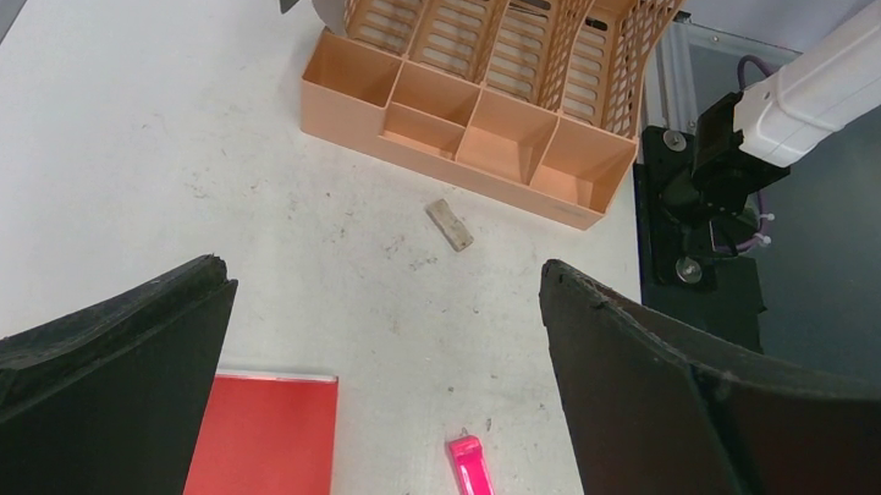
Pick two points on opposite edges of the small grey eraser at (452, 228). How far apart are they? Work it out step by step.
True size: about 5.6 cm
Edge pixels: (433, 203), (466, 247)
Size in the image = sqrt((466 - 433)^2 + (247 - 203)^2) = 55 px
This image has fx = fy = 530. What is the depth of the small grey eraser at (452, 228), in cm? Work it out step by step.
Distance = focal length * true size / size in the image = 530 * 5.6 / 55 = 54.0 cm
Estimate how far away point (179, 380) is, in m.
0.115
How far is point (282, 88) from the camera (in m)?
0.578
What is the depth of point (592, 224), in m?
0.559
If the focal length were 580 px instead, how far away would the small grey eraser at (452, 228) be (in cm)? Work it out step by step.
Distance = focal length * true size / size in the image = 580 * 5.6 / 55 = 59.1 cm
